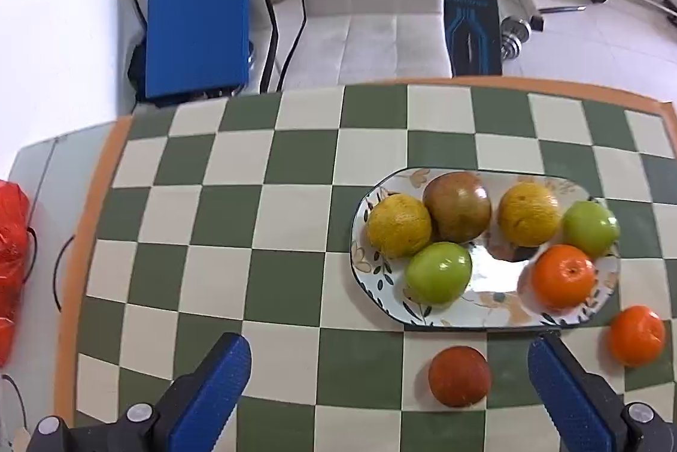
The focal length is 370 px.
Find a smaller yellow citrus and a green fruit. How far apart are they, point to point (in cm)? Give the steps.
Smaller yellow citrus: at (529, 214), depth ≈ 31.1 cm
Green fruit: at (439, 271), depth ≈ 30.1 cm
Offset in the image plane ≈ 9.7 cm
Depth offset = 31.1 − 30.1 = 1.0 cm
Straight-line distance = √(offset in the image plane² + depth offset²) = √(9.7² + 1.0²) = 9.8 cm
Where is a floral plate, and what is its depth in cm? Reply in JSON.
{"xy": [499, 298], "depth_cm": 33.7}
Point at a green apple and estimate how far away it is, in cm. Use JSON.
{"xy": [589, 225], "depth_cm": 31.6}
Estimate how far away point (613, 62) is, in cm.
147.3
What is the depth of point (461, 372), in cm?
27.8
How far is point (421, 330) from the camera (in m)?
0.338
